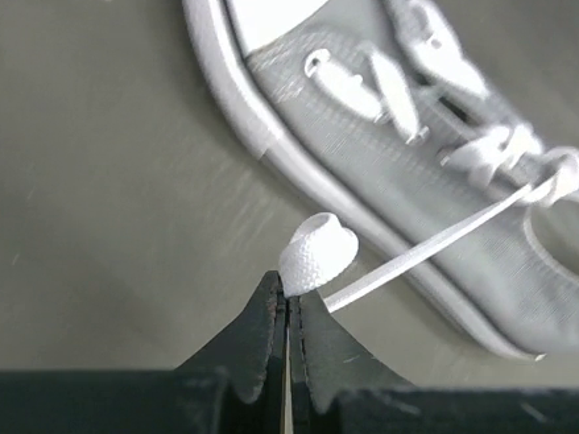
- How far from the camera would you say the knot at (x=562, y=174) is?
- Roughly 189 mm.
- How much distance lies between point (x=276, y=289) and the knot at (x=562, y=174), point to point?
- Roughly 125 mm.
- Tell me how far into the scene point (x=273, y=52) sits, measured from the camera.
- Roughly 186 mm.
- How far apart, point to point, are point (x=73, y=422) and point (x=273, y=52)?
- Roughly 170 mm.
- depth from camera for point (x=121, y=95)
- Roughly 198 mm.
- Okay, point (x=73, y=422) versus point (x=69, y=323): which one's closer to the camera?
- Point (x=73, y=422).
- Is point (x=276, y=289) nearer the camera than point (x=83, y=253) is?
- Yes.
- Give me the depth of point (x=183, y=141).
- Roughly 206 mm.
